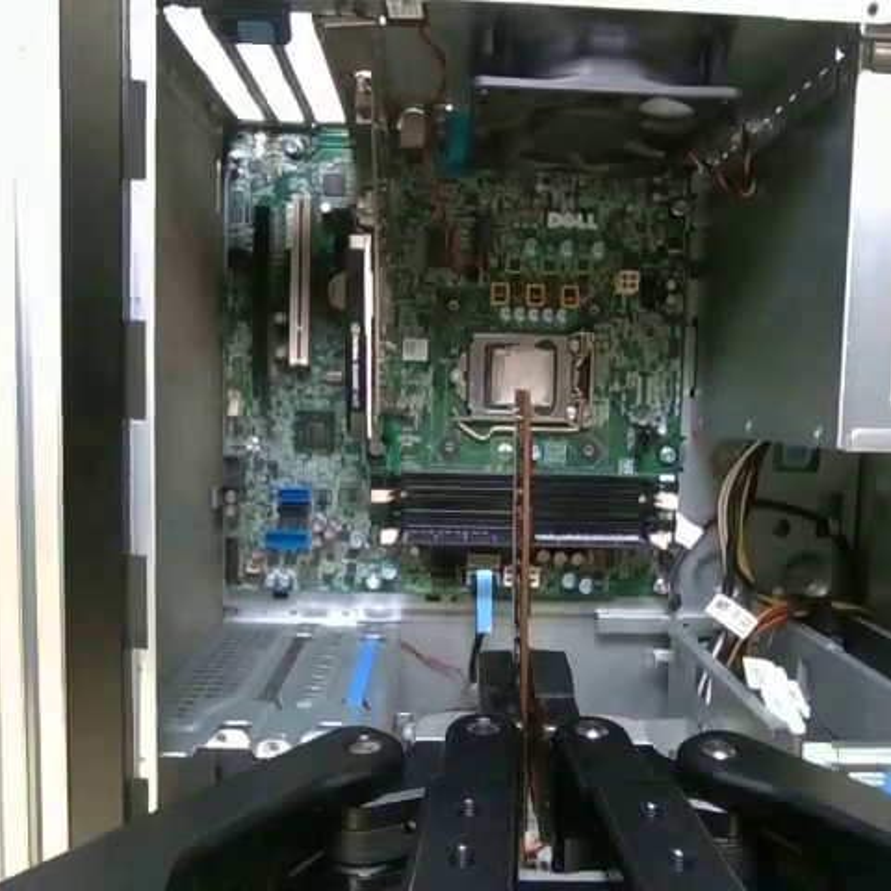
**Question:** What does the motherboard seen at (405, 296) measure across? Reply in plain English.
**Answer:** My estimate is 9.6 inches.

